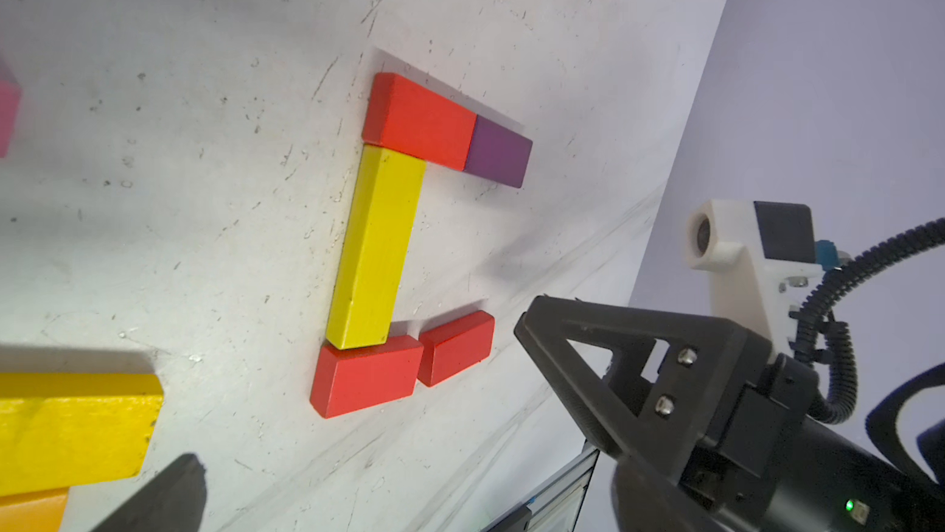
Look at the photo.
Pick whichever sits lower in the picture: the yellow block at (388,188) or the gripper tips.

In the picture, the gripper tips appear lower than the yellow block at (388,188).

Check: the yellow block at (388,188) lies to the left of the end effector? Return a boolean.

True

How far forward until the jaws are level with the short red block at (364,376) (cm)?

9.4 centimeters forward.

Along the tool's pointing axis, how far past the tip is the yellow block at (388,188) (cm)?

11.5 centimeters.

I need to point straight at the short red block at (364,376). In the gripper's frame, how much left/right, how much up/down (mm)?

In the gripper's own frame, pointing the fingers straight at the short red block at (364,376) calls for a shift of 25 millimeters to the left and 60 millimeters down.

